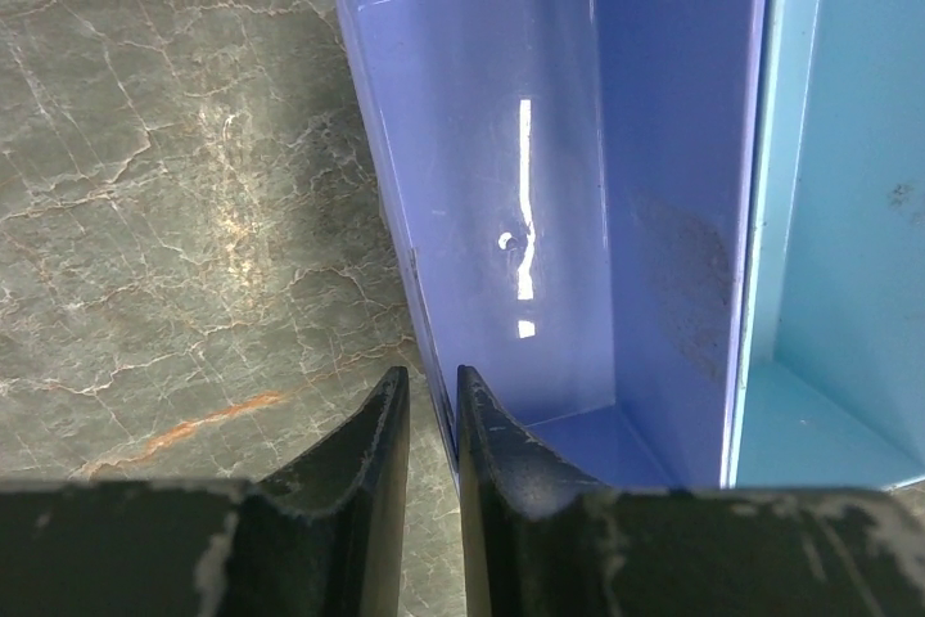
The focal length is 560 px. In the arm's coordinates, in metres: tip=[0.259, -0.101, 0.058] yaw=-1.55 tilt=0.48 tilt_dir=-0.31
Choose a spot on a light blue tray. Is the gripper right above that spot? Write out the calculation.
Light blue tray: pixel (858, 324)
Going straight down, the gripper lands at: (407, 304)
Error right in the image ≈ 0.148 m
Error up in the image ≈ -0.003 m
Image right, in the arm's axes = (cos(yaw), sin(yaw)) = (cos(-1.55), sin(-1.55)) = (0.021, -1.000)
Image up, in the arm's axes = (-sin(yaw), cos(yaw)) = (1.000, 0.021)
Move = error right × image right + error up × image up = 0.148 × (0.021, -1.000) + (-0.003) × (1.000, 0.021) = (0.000, -0.148) m
New position = tip + move = (0.259, -0.101) + (0.000, -0.148) = (0.259, -0.249) m
Length of the move = √(0.000² + (-0.148)²) = 0.148 m
Lined up (within 0.02 m)? 0.148 ≥ 0.02, so no
